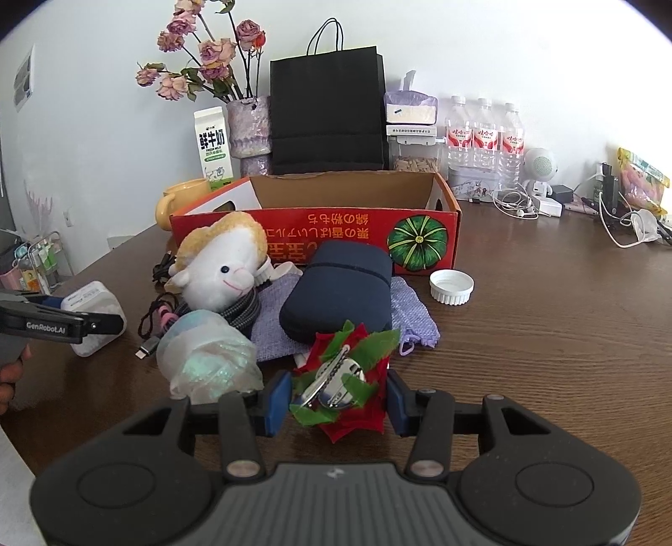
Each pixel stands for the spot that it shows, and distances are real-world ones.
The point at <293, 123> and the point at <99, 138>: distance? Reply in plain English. My estimate is 945 mm.
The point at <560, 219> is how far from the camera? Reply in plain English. Roughly 495 mm from the viewpoint.
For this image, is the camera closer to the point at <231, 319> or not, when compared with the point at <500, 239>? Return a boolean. true
